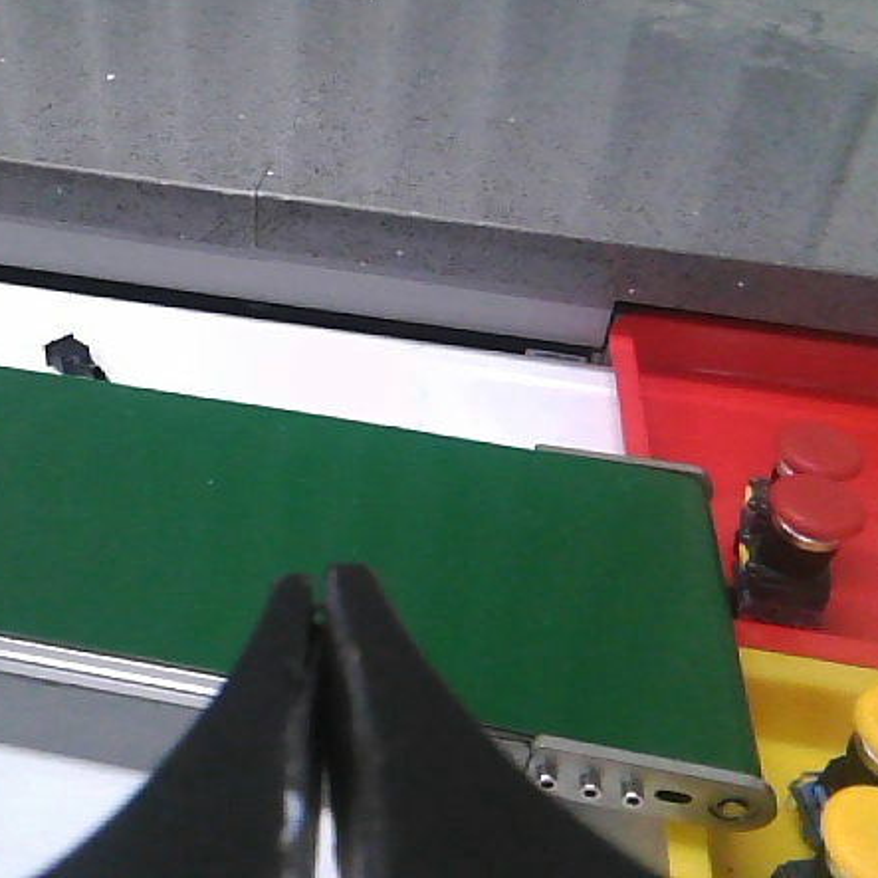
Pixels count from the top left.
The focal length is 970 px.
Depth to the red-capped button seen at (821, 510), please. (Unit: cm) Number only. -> 41.9
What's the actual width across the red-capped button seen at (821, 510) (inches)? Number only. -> 1.5
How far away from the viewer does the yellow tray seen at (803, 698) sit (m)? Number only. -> 0.406
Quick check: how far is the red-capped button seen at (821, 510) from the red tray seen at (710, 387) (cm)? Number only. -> 19.3
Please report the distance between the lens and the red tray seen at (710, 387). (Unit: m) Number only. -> 0.604
